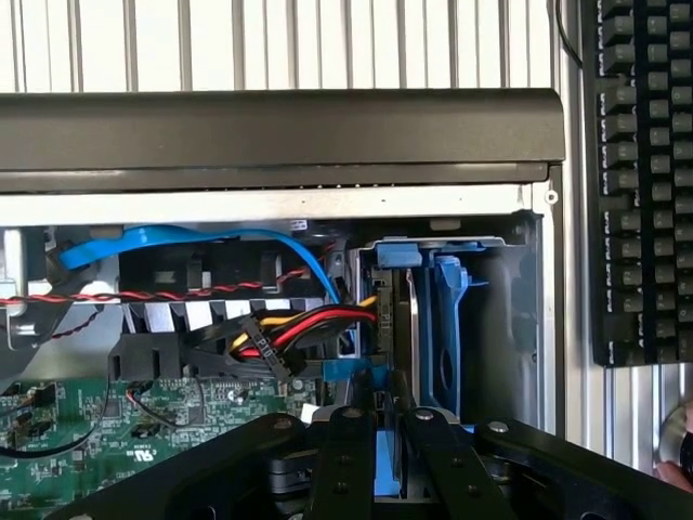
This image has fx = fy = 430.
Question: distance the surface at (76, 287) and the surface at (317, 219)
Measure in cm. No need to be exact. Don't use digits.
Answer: twelve centimetres

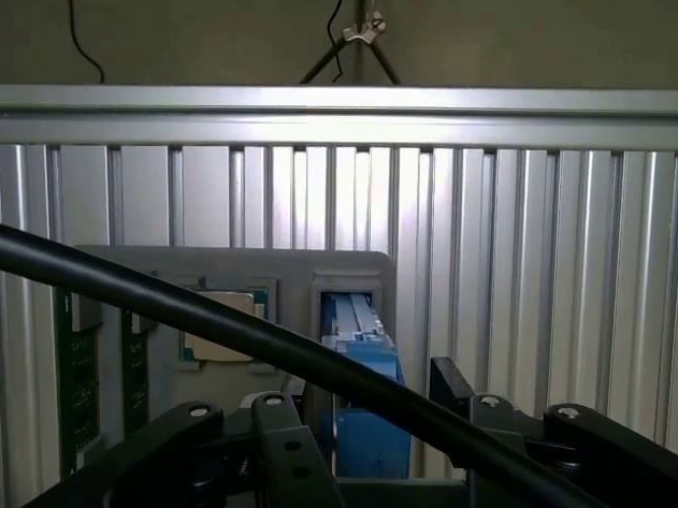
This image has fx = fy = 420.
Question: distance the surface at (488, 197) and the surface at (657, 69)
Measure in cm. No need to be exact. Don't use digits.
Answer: one hundred twenty-three centimetres

